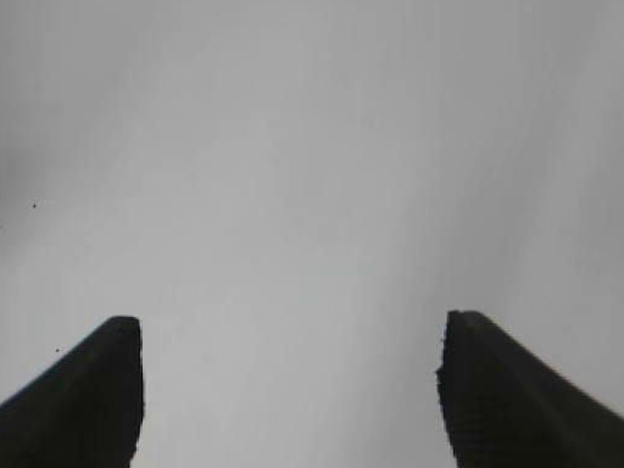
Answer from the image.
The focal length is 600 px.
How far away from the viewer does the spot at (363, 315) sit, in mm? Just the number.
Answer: 334
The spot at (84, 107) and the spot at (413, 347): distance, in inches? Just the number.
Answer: 8.8
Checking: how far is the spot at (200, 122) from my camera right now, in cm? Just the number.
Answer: 32.6
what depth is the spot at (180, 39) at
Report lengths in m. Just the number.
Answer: 0.322
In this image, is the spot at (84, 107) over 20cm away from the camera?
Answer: yes
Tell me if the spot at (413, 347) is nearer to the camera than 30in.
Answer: yes
